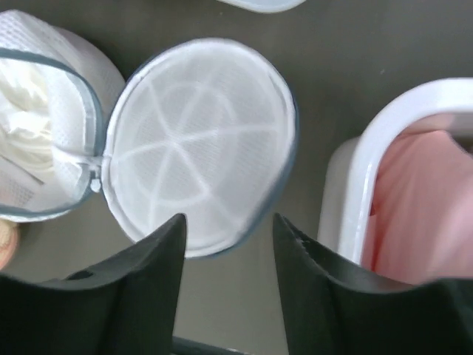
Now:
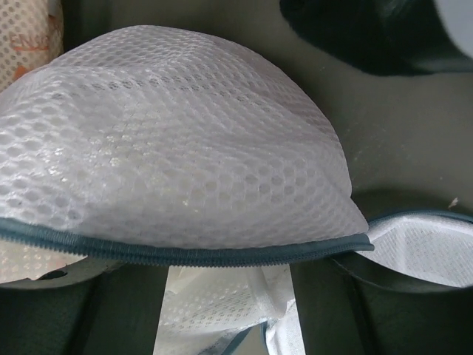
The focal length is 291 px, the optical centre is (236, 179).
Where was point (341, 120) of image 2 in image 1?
[131, 52]
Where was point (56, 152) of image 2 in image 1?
out of view
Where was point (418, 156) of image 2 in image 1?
hidden
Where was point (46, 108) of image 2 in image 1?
out of view
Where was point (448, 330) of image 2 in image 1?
on the gripper
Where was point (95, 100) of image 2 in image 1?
out of view
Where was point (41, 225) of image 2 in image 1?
out of view
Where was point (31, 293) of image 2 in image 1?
on the gripper
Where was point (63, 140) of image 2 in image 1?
out of view
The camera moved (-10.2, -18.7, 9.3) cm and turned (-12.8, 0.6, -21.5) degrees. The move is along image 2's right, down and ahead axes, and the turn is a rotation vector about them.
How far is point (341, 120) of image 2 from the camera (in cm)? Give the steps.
In image 1: (131, 52)
Lens distortion: small
With the camera's turn undone = (131, 52) rotated by (12.8, -0.6, 21.5) degrees = (187, -72)
Shift in y = -72 − 120 = -192 px
Pixels from centre = -72 − 179 = -251 px
Depth = (focal length × move down − pixels from centre × move ahead) ÷ shift = (291 × (-18.7) − (-251) × 9.3) ÷ (-192) = (-5441.7 − (-2334.3)) ÷ (-192) = -3107.4 ÷ (-192) = 16.2 cm
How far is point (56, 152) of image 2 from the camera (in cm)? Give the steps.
In image 1: out of view, so can't triangulate
Depth ≈ 7.1 cm
